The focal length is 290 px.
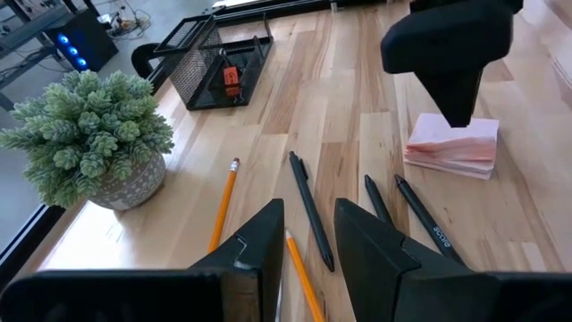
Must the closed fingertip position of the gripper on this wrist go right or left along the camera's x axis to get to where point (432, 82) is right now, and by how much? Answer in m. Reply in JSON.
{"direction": "right", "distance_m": 0.092}

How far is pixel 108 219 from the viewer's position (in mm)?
341

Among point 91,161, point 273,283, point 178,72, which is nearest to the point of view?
point 273,283

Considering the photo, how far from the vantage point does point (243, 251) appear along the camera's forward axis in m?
0.065

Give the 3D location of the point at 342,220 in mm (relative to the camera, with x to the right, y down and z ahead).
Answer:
(17, 18, 92)

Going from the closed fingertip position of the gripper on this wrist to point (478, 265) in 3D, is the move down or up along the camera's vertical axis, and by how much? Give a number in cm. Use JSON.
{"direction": "down", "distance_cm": 5.8}

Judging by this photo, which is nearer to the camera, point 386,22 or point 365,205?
point 365,205

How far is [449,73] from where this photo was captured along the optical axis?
0.637ft

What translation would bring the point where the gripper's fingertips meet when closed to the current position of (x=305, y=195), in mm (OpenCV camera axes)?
(7, 13, 180)

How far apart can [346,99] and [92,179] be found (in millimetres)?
302

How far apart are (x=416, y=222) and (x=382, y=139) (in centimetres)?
10.6

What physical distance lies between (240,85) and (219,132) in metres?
0.082

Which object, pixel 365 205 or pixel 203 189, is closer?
pixel 365 205

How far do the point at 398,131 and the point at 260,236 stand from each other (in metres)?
0.291

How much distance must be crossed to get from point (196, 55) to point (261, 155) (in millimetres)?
206

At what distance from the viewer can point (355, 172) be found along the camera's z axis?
0.303 metres

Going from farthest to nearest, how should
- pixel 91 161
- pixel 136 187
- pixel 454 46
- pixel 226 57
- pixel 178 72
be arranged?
pixel 226 57 > pixel 178 72 > pixel 136 187 > pixel 91 161 > pixel 454 46

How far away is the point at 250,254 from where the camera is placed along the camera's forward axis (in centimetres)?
6.4

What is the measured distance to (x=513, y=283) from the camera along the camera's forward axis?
0.035m

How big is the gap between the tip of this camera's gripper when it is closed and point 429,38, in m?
0.122

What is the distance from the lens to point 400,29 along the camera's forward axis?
0.165m

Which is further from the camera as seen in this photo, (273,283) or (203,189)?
(203,189)

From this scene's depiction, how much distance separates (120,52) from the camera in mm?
2990

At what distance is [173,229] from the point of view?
0.310 m

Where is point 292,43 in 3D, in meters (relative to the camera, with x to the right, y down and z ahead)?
(0.009, -0.220, 0.530)

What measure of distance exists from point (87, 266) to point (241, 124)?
24.1 centimetres

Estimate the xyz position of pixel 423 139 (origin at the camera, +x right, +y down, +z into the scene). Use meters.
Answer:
(0.136, -0.024, 0.289)
